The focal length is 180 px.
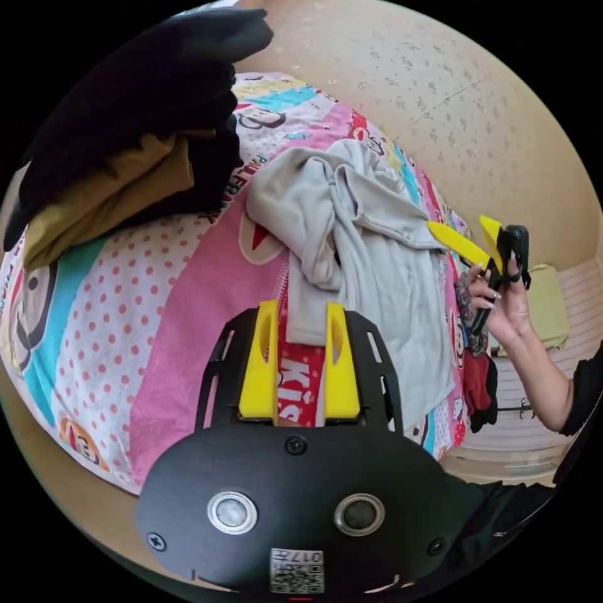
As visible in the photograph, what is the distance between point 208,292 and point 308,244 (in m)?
0.14

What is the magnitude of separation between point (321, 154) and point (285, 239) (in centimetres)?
22.9

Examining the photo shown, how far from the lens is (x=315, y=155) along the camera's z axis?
27.6 centimetres

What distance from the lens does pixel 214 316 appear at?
7.54 inches

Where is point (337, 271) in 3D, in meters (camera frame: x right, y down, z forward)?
(0.048, -0.054, 0.254)

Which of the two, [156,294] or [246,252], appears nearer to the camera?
[156,294]

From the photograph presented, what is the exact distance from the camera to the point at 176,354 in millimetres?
160

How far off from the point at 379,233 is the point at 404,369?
302 mm

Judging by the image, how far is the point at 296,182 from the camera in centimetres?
26.7

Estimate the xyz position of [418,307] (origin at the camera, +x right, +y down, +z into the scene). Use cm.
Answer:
(28.5, -0.2, 38.8)

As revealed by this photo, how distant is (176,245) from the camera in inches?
7.16

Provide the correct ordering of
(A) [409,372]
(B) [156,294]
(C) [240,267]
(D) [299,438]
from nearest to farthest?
(D) [299,438] < (B) [156,294] < (C) [240,267] < (A) [409,372]

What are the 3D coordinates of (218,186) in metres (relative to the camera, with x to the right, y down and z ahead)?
(-0.114, -0.161, 0.185)

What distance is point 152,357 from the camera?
0.473ft

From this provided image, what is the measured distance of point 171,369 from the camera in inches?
6.00

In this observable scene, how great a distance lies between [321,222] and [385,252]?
0.630 feet

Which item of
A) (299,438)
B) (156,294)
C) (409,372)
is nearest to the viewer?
(299,438)

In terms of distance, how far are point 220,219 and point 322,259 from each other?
0.512ft

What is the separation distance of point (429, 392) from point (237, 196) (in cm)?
59.6

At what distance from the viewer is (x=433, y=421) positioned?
350 mm

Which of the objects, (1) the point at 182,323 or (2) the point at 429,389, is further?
(2) the point at 429,389

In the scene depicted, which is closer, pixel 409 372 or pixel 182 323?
pixel 182 323

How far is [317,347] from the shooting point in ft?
0.82
